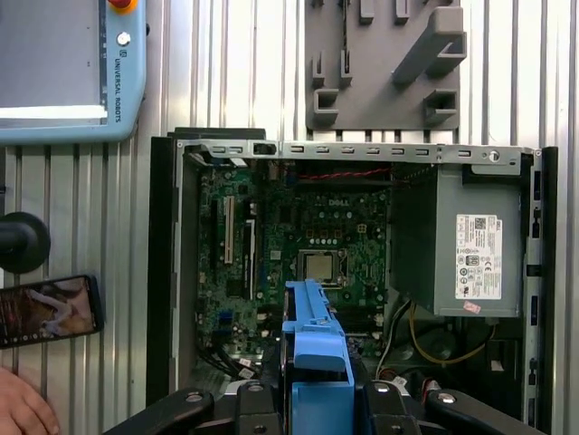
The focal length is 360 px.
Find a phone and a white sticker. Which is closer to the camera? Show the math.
Phone: at (51, 310), depth ≈ 47.1 cm
White sticker: at (479, 231), depth ≈ 32.6 cm
Compare the depths: 32.6 < 47.1
Answer: white sticker
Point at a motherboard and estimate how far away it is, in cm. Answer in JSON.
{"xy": [274, 230], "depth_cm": 46.7}
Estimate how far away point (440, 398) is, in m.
0.10
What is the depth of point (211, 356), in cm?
42.4
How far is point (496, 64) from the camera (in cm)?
48.5
